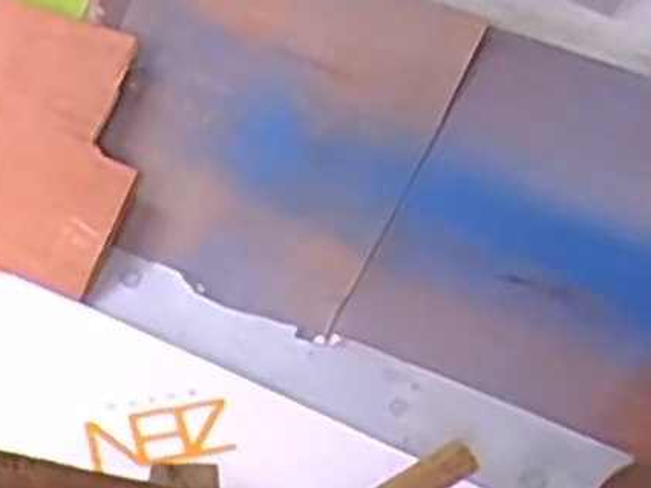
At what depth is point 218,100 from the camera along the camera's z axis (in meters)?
1.294

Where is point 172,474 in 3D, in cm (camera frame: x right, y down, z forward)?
(-13.6, 20.6, 104.0)

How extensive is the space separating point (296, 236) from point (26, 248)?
30.0 cm

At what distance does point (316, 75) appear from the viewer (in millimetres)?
1262

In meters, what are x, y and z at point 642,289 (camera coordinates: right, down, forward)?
(0.311, 0.045, 1.192)

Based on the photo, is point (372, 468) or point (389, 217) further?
point (389, 217)

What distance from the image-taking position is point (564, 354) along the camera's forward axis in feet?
4.034

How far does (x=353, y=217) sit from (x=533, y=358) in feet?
0.779

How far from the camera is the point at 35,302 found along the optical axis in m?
1.239

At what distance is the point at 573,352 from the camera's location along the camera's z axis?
122.4cm

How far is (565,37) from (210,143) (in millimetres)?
395

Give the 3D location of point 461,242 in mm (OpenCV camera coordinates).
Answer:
(140, -2, 1227)

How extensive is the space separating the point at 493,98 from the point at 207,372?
0.420 meters

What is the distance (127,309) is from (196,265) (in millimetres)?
89

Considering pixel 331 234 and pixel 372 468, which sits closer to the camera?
pixel 372 468

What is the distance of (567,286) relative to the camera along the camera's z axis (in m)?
1.205

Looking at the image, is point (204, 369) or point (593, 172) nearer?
point (204, 369)

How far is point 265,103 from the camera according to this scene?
4.184 ft

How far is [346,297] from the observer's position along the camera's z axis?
4.087 feet

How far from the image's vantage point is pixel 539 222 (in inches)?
48.45

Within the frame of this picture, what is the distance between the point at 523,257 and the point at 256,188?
29.1 centimetres
